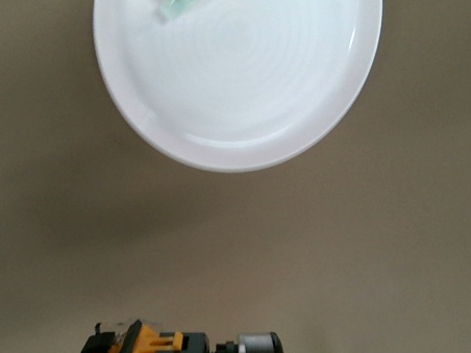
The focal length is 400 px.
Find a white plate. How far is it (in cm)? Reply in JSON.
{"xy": [234, 84], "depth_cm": 28.8}
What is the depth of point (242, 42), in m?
0.273
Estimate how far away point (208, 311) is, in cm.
41.7
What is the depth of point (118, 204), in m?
0.339
